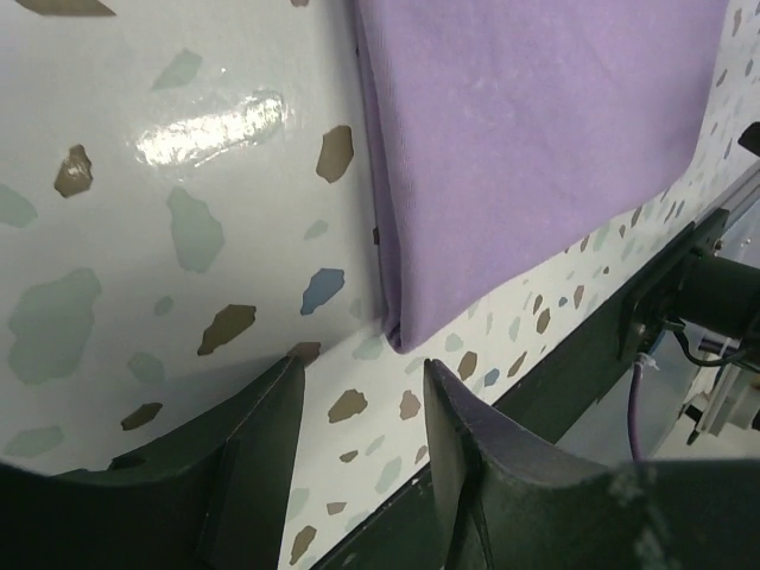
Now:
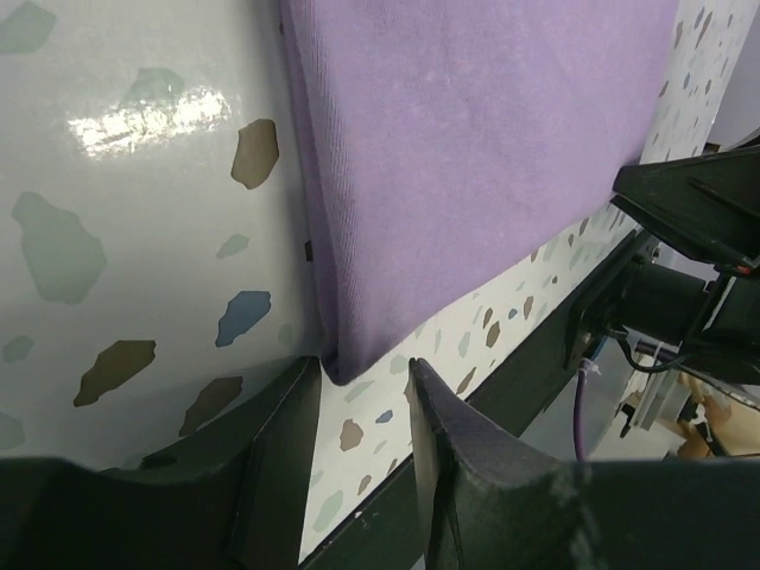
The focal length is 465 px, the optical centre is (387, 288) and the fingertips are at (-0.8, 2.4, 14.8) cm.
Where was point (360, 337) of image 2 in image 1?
[419, 311]
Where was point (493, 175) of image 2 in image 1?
[538, 167]
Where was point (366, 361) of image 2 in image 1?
[424, 334]
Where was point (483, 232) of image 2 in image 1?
[530, 219]
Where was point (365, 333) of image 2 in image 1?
[423, 307]
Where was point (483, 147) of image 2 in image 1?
[529, 143]
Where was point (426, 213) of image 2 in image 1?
[477, 201]
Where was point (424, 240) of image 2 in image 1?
[476, 226]
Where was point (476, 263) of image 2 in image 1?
[524, 247]
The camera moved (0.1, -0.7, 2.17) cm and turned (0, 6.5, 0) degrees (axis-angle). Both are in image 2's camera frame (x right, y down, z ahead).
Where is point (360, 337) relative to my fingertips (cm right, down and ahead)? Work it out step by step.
Same point in image 1: (419, 311)
Lens distortion: small
Without the rotation = (419, 311) rotated by (0, -6.5, 0) degrees = (366, 311)
Parallax in y = 311 - 337 = -26 px
Pixels from centre = 311 - 288 = 23 px
Depth = (focal length * move down - pixels from centre * move ahead) / parallax = (465 * (-0.7) - 23 * 2.17) / (-26) = (-325.5 - 49.91) / (-26) = -375.41 / (-26) = 14.4 cm
Right of the camera = (x - centre x) * depth / focal length = (360 - 387) * 14.4 / 465 = -0.8 cm
Down from the camera = (y - centre y) * depth / focal length = (337 - 288) * 14.4 / 465 = 1.5 cm
From the fingertips = (right, down, depth) - fingertips = (-0.8, 1.5, 14.4) - (-0.8, 2.4, 14.8) = (0.0, -0.9, -0.4) cm
Would closing now pinch that exact spot? yes
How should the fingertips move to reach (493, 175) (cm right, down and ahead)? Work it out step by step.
Same point in image 1: (538, 167)
Lens distortion: small, but there's too little parallax to triangulate reliably
Depth by eye ~ 16.3 cm
Right of the camera = (x - centre x) * depth / focal length = (493 - 387) * 16.3 / 465 = 3.7 cm
Down from the camera = (y - centre y) * depth / focal length = (175 - 288) * 16.3 / 465 = -4.0 cm
From the fingertips = (right, down, depth) - fingertips = (3.7, -4.0, 16.3) - (-0.8, 2.4, 14.8) = (4.5, -6.4, 1.5) cm
Would closing now pinch that exact spot? no
